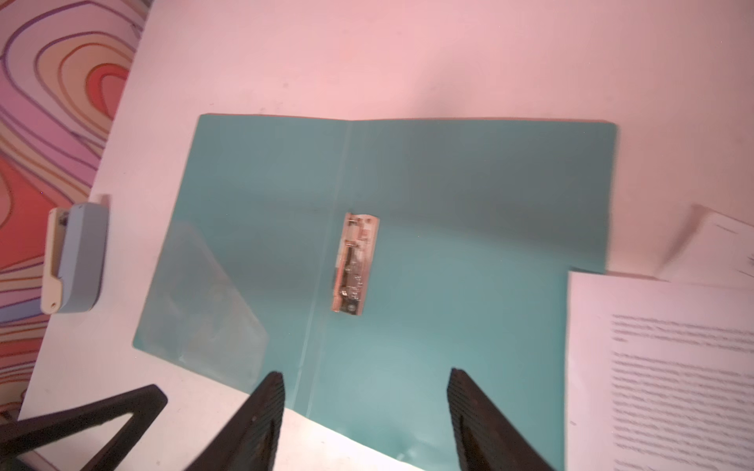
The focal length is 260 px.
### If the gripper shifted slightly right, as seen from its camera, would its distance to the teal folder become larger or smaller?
smaller

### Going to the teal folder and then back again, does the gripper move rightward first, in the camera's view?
yes

